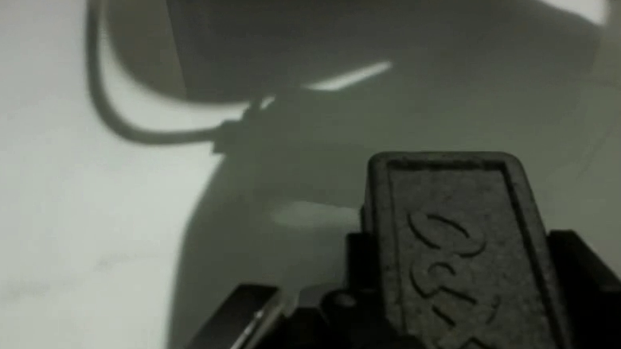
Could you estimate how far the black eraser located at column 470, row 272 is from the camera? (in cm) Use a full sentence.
From the lens, the black eraser located at column 470, row 272 is about 15.1 centimetres away.

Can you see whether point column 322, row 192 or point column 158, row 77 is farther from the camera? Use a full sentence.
Of the two, point column 322, row 192 and point column 158, row 77, the farther is point column 158, row 77.

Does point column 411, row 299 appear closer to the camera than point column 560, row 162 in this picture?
yep

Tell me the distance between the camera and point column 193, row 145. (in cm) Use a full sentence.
The range from the camera to point column 193, row 145 is 27.9 centimetres.

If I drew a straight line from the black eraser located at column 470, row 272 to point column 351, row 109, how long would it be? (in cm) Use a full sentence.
The black eraser located at column 470, row 272 and point column 351, row 109 sit about 15.8 centimetres from each other.

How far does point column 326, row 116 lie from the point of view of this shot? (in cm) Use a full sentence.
Point column 326, row 116 sits 29.2 centimetres from the camera.

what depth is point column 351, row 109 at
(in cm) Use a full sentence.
Judging by eye, point column 351, row 109 is 29.7 centimetres from the camera.

